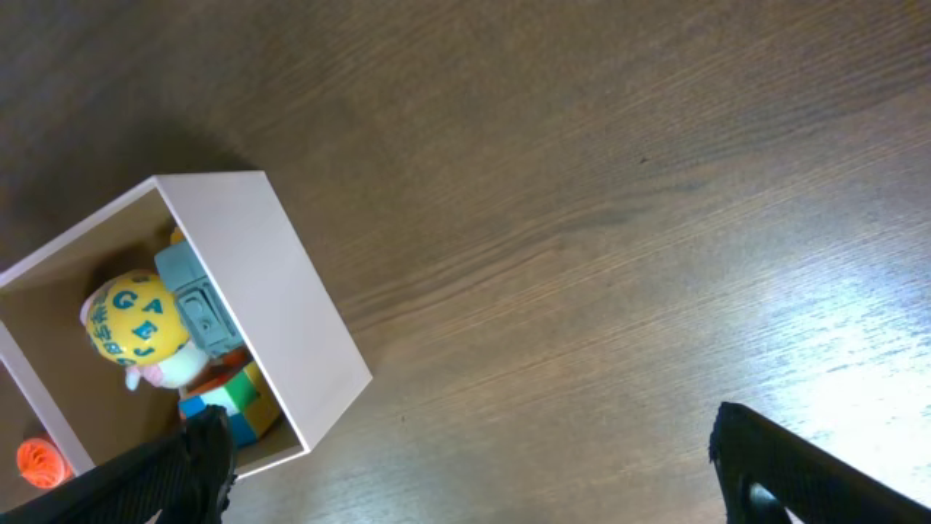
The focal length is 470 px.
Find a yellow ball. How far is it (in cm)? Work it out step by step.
Position in the image: (137, 332)
Opposite edges: (115, 280), (151, 363)
Span in pixels = sqrt((151 - 115)^2 + (363 - 280)^2) = 90 px
Actual span: about 6.3 cm
Depth = focal length * actual span / span in pixels = 470 * 6.3 / 90 = 32.9 cm
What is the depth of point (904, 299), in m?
0.296
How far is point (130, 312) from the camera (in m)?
0.317
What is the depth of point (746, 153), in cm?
29.8
